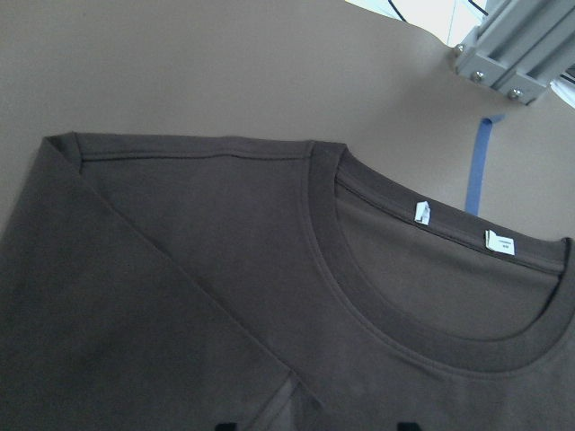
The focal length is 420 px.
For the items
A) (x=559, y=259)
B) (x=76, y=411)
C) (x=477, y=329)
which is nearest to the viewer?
(x=76, y=411)

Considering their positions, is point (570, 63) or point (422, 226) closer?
point (422, 226)

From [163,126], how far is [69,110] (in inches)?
2.00

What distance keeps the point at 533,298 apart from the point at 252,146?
0.199m

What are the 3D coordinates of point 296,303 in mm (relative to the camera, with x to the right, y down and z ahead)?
(5, 45, 221)

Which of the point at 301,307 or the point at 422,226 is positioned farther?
the point at 422,226

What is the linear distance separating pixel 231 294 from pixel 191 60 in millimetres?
153

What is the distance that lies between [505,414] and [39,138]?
0.292 meters

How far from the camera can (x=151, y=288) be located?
20.6 cm

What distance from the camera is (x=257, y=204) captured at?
0.786 ft

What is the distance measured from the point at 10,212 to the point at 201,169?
0.097 m

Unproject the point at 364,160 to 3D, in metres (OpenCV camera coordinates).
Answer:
(0.050, -0.037, 0.271)

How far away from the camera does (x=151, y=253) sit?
0.213 metres

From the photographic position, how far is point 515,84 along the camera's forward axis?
1.020 ft

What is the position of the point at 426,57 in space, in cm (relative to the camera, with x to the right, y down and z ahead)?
(10.6, -12.3, 32.2)

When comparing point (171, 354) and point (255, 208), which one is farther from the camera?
point (255, 208)

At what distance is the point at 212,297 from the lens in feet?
0.692

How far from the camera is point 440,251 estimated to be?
0.257 meters

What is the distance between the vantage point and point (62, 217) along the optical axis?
0.209 metres

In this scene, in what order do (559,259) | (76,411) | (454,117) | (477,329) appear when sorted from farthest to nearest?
(454,117) > (559,259) > (477,329) > (76,411)

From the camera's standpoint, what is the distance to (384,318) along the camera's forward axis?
0.230 m

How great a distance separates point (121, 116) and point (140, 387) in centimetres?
14.8

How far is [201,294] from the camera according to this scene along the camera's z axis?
0.210 meters
